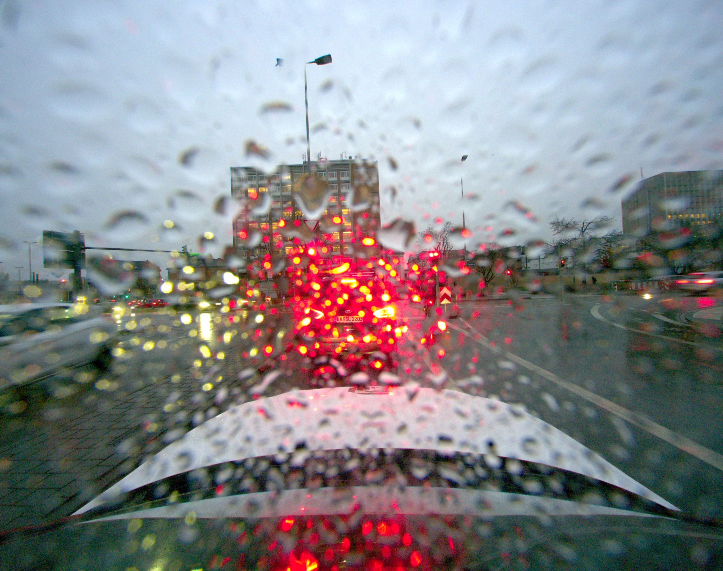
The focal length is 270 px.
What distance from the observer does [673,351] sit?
221 inches

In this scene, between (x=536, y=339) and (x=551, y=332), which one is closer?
(x=536, y=339)

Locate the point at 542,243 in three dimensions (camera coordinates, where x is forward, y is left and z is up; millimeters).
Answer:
(46840, -30443, 6913)

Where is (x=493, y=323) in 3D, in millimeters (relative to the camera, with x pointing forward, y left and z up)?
(11729, -5494, -1710)

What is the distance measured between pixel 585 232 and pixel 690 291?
111ft

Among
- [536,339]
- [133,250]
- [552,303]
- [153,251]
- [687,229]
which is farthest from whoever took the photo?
[687,229]

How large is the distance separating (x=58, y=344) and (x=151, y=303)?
47.0 m

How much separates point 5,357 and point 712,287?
94.2ft

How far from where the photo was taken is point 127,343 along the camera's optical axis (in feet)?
19.5

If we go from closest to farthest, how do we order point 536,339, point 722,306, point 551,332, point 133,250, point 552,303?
point 536,339, point 551,332, point 722,306, point 552,303, point 133,250

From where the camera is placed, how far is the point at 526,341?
698cm

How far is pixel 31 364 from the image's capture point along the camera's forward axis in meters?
4.12

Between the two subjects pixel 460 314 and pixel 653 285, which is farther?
pixel 653 285

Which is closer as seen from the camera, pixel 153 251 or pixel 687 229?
pixel 153 251

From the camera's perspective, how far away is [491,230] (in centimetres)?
1171

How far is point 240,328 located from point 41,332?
2482cm

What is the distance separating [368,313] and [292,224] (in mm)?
9075

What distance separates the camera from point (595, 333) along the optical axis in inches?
303

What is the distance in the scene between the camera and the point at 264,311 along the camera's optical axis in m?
28.7

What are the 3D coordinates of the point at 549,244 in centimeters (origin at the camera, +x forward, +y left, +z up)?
(4599, -3110, 656)

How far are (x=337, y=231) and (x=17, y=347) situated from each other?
33.5 ft

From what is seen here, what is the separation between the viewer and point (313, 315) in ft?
16.1

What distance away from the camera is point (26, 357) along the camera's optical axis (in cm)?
405
